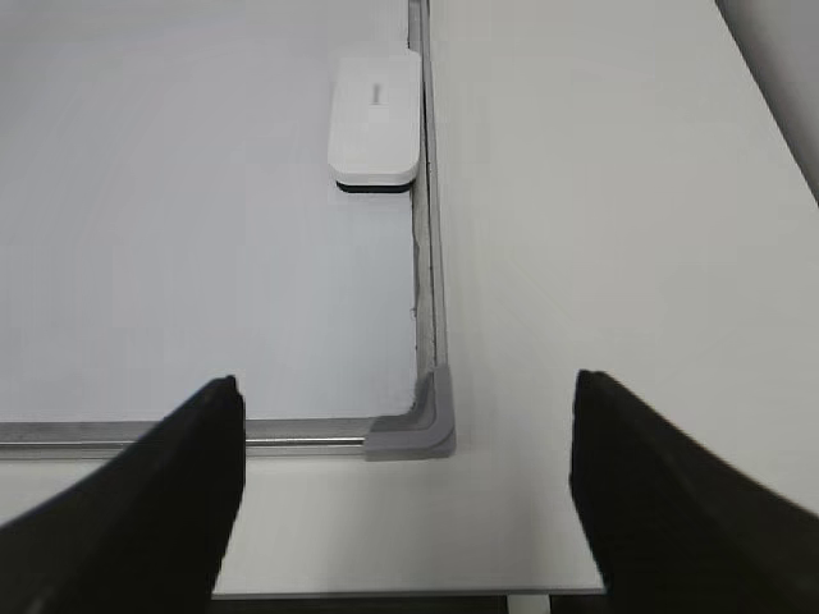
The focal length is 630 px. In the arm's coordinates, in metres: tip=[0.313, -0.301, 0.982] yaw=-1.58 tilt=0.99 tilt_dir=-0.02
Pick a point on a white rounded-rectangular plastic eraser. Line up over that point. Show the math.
White rounded-rectangular plastic eraser: pixel (374, 150)
Where the gripper would land: (391, 577)
Error right in the picture ≈ -0.012 m
Error up in the picture ≈ 0.271 m
Picture right, in the arm's axes = (cos(yaw), sin(yaw)) = (cos(-1.58), sin(-1.58)) = (-0.009, -1.000)
Picture up, in the arm's axes = (-sin(yaw), cos(yaw)) = (1.000, -0.009)
Move = error right × picture right + error up × picture up = -0.012 × (-0.009, -1.000) + 0.271 × (1.000, -0.009) = (0.271, 0.010) m
New position = tip + move = (0.313, -0.301) + (0.271, 0.010) = (0.584, -0.291) m
Length of the move = √(0.271² + 0.010²) = 0.271 m
Lined up already (within 0.02 m)? 0.271 ≥ 0.02, so no
